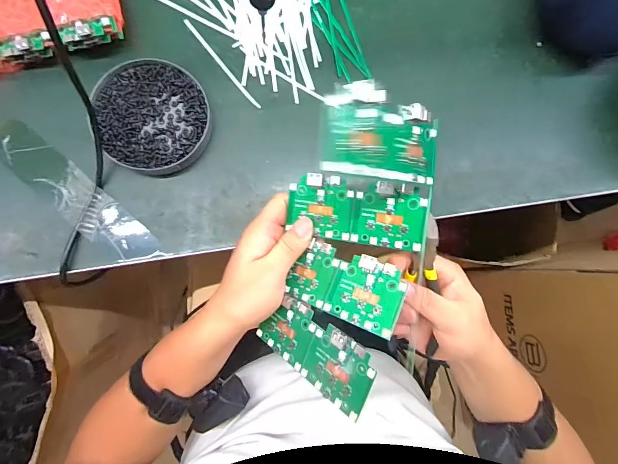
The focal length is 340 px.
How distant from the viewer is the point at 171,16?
371 millimetres

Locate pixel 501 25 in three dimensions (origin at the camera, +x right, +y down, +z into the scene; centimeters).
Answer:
(23.3, -25.0, 41.5)

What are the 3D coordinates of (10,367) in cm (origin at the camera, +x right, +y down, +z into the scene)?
(-72.9, 33.0, 83.8)

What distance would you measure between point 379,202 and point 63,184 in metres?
0.311

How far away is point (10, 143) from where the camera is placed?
1.115 feet

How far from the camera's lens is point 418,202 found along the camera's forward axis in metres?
0.278

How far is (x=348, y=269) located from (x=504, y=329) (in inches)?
28.09

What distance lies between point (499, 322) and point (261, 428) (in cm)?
69.2

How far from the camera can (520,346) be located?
775 millimetres

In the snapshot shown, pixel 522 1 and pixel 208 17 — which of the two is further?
pixel 522 1

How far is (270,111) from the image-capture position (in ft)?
1.217

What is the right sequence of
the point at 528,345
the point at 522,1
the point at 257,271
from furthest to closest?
the point at 528,345 → the point at 522,1 → the point at 257,271

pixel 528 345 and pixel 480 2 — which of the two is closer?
pixel 480 2

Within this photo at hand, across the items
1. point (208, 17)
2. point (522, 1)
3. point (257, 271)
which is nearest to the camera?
point (257, 271)

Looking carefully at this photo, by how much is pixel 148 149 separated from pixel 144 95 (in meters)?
0.057

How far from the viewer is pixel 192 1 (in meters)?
0.375

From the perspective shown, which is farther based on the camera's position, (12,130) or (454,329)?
(12,130)

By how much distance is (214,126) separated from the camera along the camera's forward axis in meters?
0.363

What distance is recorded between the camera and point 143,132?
1.124 feet

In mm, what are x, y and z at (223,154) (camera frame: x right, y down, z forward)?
(-90, -82, 362)

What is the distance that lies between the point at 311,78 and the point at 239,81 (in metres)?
0.079

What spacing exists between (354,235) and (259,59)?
22.5cm

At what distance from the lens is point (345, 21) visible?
0.394 metres
